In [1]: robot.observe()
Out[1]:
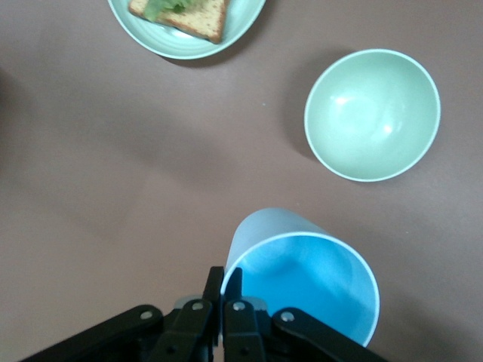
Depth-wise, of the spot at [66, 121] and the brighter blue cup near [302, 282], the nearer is the brighter blue cup near [302, 282].
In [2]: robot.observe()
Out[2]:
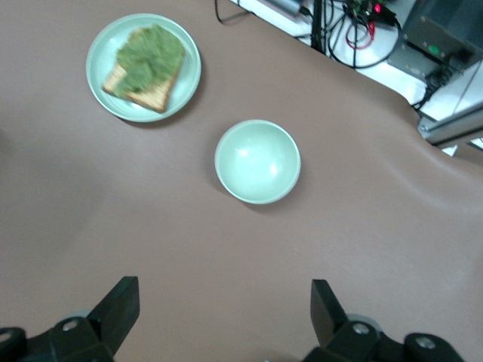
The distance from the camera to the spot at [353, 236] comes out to 51.3 cm.
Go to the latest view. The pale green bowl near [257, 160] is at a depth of 51.4 cm.
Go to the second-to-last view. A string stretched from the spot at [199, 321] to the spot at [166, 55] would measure 32.1 cm.
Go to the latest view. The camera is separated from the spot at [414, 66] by 51.7 cm.
